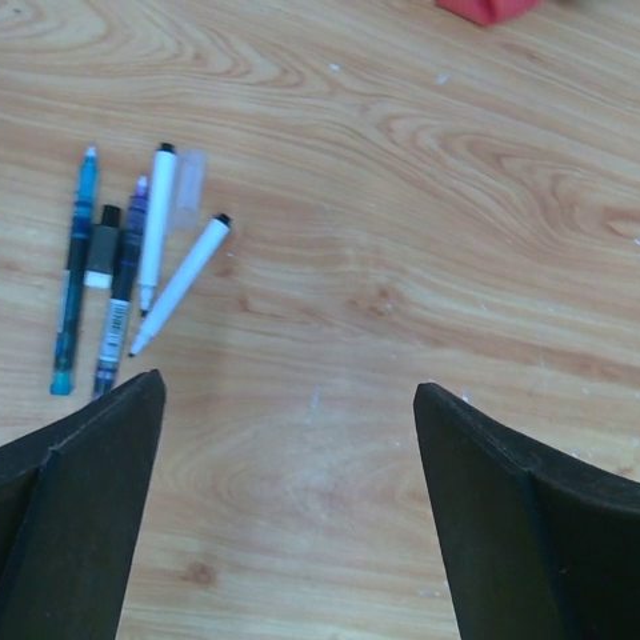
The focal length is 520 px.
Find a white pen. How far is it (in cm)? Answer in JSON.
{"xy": [218, 230], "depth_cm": 26.1}
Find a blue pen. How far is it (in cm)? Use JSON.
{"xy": [87, 179], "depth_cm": 25.0}
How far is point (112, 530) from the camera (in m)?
0.109
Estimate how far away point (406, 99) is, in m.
0.294
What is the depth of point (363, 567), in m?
0.286
